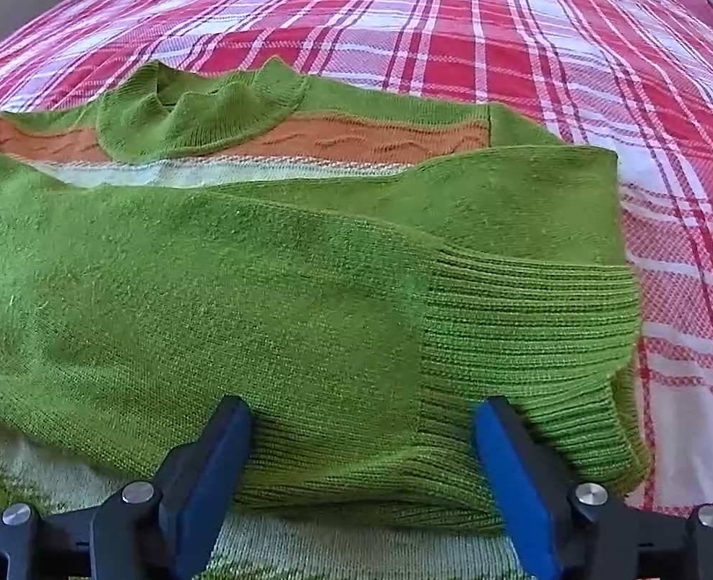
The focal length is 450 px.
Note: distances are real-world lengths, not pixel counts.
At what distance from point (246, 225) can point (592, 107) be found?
0.236 m

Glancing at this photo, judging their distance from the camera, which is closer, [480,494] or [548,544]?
[548,544]

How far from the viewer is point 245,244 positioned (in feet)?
0.491

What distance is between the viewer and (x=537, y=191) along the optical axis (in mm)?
160

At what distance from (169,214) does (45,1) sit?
6.729ft

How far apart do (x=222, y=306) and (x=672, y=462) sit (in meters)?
0.152

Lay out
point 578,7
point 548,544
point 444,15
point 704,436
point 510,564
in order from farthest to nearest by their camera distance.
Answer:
point 578,7 → point 444,15 → point 704,436 → point 510,564 → point 548,544

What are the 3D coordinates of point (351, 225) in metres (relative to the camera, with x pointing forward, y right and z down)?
(0.149, -0.002, -0.022)

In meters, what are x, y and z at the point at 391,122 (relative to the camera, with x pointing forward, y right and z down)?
(0.214, 0.018, -0.085)

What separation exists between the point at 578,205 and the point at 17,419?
21.7 cm

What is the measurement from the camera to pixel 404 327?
127mm

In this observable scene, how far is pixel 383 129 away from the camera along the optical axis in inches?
8.28

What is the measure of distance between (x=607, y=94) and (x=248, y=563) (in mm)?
337

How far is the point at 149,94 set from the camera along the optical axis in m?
0.244

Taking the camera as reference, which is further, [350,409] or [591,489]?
[350,409]

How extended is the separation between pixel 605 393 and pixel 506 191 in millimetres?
91

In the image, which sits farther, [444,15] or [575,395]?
[444,15]

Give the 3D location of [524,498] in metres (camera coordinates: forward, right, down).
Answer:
(0.076, 0.033, 0.041)

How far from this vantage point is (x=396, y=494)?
3.90 inches

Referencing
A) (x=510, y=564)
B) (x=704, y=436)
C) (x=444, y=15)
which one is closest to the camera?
(x=510, y=564)

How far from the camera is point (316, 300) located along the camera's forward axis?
5.27 inches

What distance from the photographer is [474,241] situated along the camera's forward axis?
0.142m

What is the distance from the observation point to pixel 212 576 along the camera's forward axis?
0.088 metres
